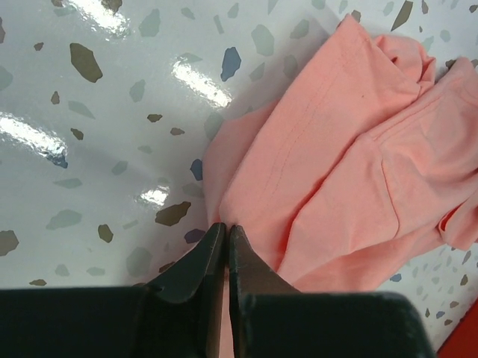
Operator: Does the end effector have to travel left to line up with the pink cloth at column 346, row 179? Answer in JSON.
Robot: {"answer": false}
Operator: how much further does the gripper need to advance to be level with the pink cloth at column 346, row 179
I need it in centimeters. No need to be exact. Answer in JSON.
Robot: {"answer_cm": 8}
